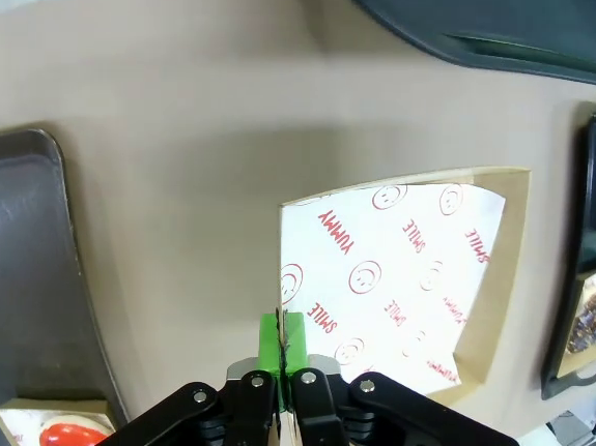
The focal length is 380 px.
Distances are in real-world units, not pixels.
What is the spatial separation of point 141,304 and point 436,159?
27.0 centimetres

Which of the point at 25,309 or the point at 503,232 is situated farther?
the point at 25,309

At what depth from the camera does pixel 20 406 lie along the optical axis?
0.254 meters

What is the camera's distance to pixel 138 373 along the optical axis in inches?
11.54

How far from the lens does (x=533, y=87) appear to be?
302mm

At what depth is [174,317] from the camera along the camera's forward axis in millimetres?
287

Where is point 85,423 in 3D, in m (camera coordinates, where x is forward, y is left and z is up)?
(0.263, 0.188, -0.180)

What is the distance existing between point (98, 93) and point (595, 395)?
0.863 meters

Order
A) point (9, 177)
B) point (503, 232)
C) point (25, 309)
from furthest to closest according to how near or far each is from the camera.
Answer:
point (25, 309), point (9, 177), point (503, 232)

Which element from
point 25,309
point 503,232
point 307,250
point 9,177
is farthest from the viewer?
point 25,309

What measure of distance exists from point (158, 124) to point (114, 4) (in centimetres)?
10.0

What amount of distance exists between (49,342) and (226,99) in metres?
0.254

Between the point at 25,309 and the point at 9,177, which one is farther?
the point at 25,309

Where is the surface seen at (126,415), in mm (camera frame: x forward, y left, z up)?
(297, 161, -183)

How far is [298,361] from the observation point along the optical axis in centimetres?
11.3

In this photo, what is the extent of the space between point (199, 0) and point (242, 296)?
0.753 ft

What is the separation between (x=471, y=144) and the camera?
0.301 meters

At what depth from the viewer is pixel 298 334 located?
0.127 metres

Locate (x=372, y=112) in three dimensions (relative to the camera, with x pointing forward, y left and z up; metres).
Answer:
(0.277, -0.058, 0.085)

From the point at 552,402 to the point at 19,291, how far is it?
69.9 centimetres

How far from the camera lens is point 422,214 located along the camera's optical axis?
0.533 feet

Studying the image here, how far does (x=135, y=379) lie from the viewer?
294mm

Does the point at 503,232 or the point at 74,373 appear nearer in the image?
the point at 503,232
